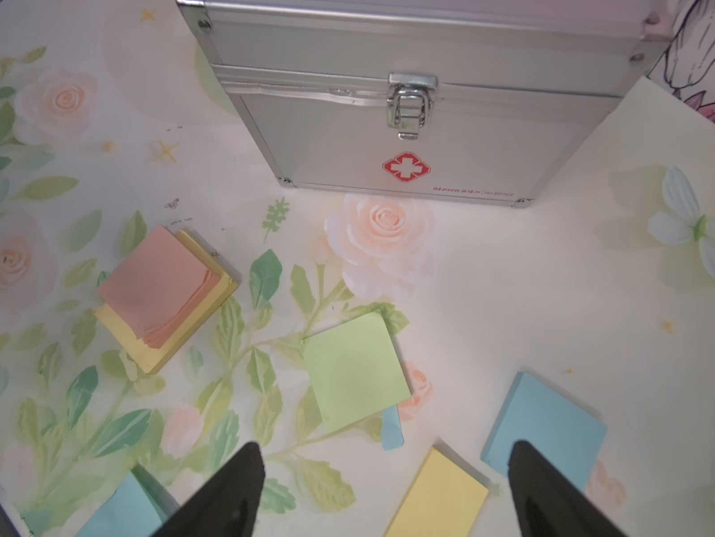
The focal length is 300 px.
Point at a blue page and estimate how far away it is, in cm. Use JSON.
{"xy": [541, 418], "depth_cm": 25.4}
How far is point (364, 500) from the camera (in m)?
0.25
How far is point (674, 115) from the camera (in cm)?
33.3
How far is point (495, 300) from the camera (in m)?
0.28
